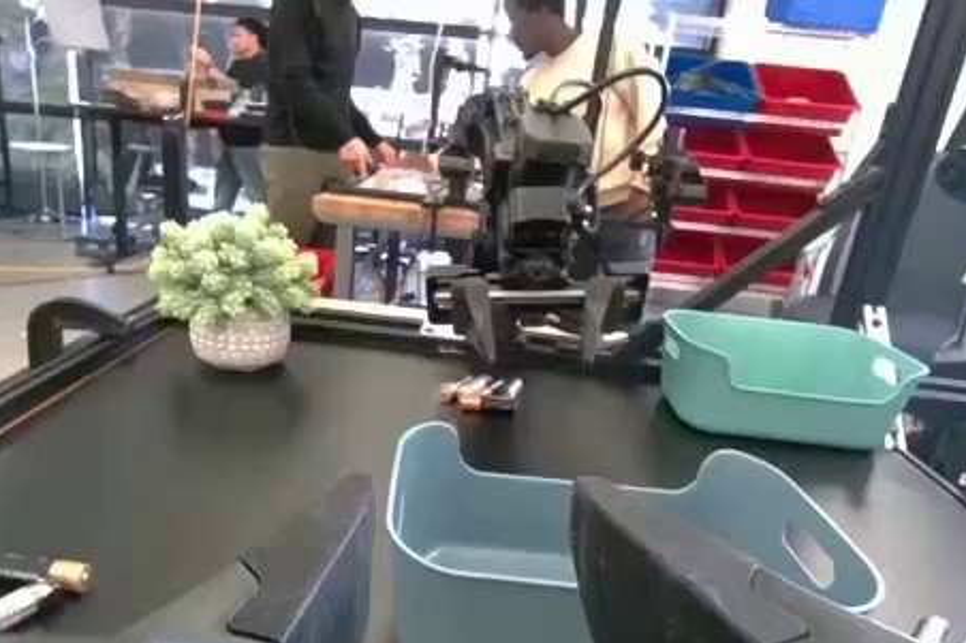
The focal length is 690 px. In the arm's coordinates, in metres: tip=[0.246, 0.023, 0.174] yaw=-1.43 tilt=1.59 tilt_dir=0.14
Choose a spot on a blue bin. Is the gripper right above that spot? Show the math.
Blue bin: pixel (494, 639)
Going straight down, the gripper lands: below the picture
Gap right in the picture ≈ 0.028 m
Gap up in the picture ≈ 0.112 m
Picture right, in the arm's axes = (cos(yaw), sin(yaw)) = (cos(-1.43), sin(-1.43)) = (0.140, -0.990)
Picture up, in the arm's axes = (-sin(yaw), cos(yaw)) = (0.990, 0.140)
Move = gap right × picture right + gap up × picture up = 0.028 × (0.140, -0.990) + 0.112 × (0.990, 0.140) = (0.115, -0.012) m
Goal = tip + move = (0.246, 0.023) + (0.115, -0.012) = (0.361, 0.011) m
Length of the move = √(0.115² + (-0.012)²) = 0.116 m
Lined up (within 0.02 m)? 0.116 ≥ 0.02, so no
